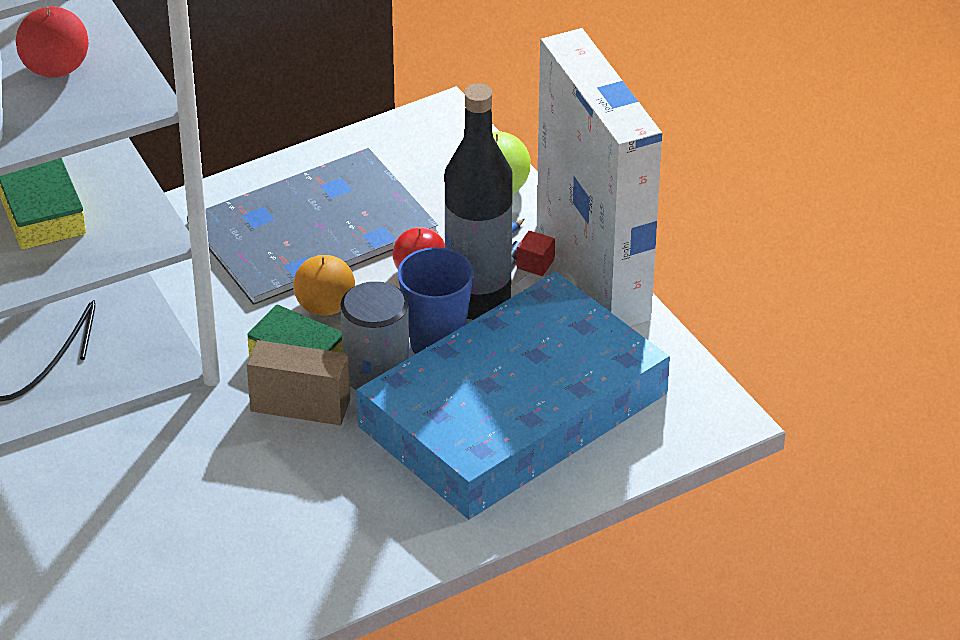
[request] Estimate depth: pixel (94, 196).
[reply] 2.99 meters.
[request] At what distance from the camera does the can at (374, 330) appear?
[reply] 2.98 meters.
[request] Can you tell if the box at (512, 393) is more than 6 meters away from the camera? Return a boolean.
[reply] False
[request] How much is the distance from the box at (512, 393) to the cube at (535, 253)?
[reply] 0.26 meters.
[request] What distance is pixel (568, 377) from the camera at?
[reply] 2.99 meters.
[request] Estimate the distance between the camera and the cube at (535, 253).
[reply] 3.17 meters.
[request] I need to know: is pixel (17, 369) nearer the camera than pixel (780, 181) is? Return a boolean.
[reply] True
